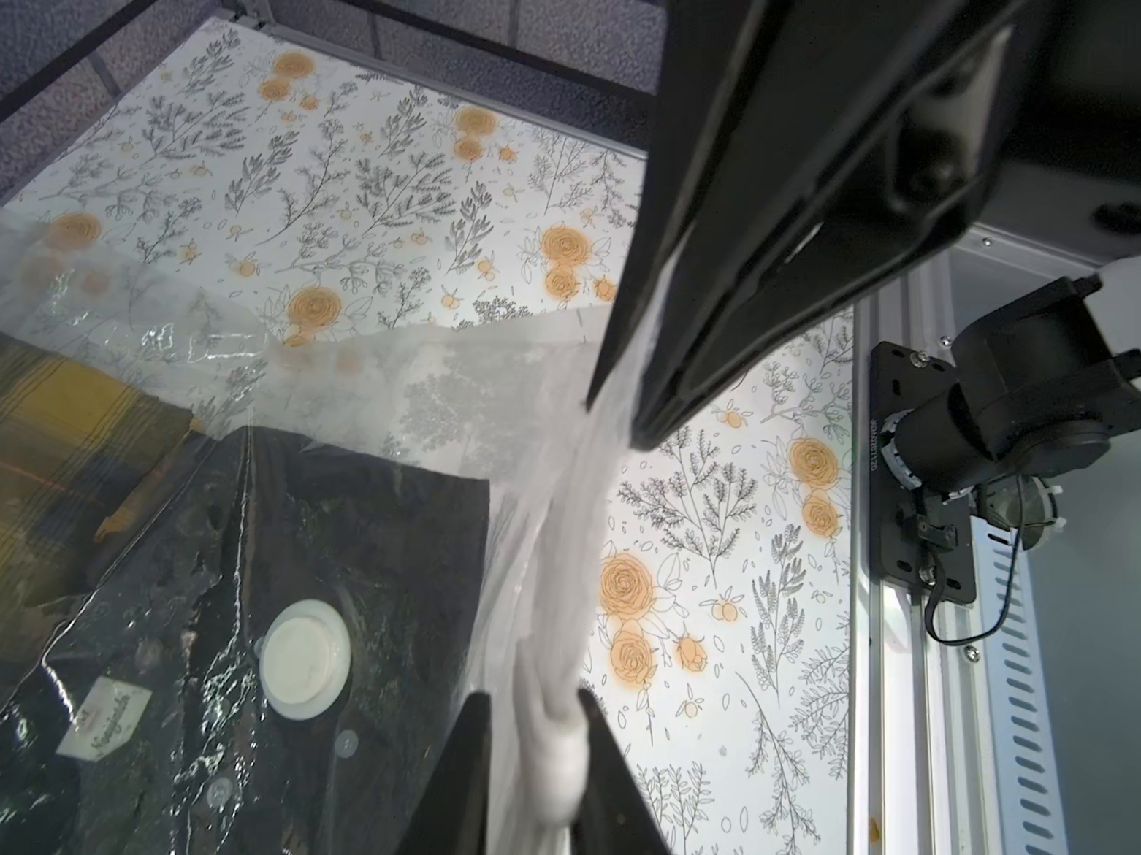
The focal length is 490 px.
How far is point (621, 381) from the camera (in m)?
0.101
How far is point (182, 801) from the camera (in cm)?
22.9
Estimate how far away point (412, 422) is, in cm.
34.7
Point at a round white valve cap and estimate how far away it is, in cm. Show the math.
Pixel: (302, 652)
Edge pixels: (260, 664), (350, 654)
Span in the image = sqrt((350 - 260)**2 + (664 - 654)**2) = 91 px
True span ~ 4.5 cm
Depth = focal length * true span / span in the image = 490 * 4.5 / 91 = 24.2 cm
